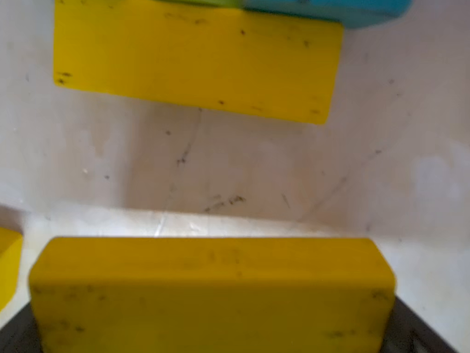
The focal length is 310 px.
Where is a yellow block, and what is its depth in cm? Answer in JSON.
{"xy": [215, 58], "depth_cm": 9.8}
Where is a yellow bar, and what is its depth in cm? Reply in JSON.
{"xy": [129, 299], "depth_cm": 7.6}
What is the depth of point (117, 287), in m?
0.076
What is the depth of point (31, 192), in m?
0.126
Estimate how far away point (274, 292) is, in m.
0.075
